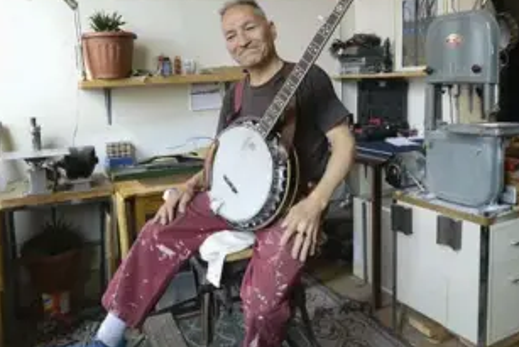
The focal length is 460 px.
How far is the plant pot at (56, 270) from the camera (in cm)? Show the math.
Edge pixels: (22, 262), (82, 262)
Real span ~ 29.4 cm
Span in the image = 82 - 22 = 60 px
Depth = focal length * real span / span in the image = 460 * 29.4 / 60 = 225.4 cm
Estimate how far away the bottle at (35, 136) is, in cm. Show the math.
Edge pixels: (34, 116), (37, 151)
Real span ~ 17.8 cm
Span in the image = sqrt((37 - 34)**2 + (151 - 116)**2) = 35 px
Depth = focal length * real span / span in the image = 460 * 17.8 / 35 = 233.9 cm
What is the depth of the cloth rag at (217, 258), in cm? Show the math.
Edge pixels: (251, 232), (208, 284)
Real span ~ 21.7 cm
Span in the image = sqrt((251 - 208)**2 + (284 - 232)**2) = 67 px
Depth = focal length * real span / span in the image = 460 * 21.7 / 67 = 149.0 cm
